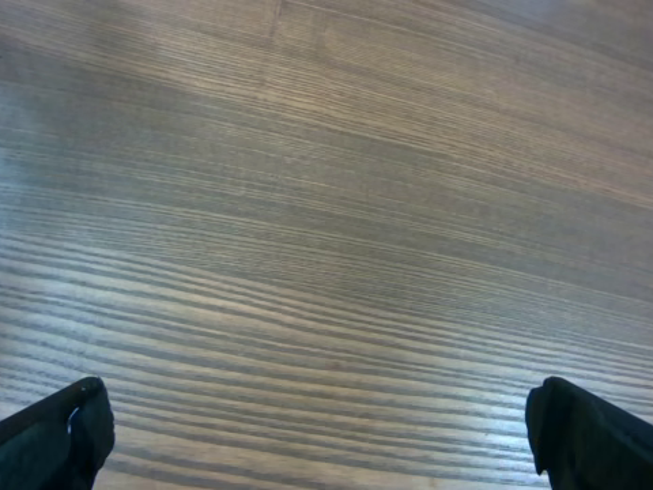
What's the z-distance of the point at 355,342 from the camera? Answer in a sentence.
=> I'd say 27.9 centimetres.
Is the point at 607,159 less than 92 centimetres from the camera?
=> yes
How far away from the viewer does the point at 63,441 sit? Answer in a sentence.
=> It's 7.9 centimetres away.
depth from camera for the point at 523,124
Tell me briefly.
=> Maybe 36.5 centimetres.
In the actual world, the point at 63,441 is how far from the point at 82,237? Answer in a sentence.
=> My estimate is 20.6 centimetres.
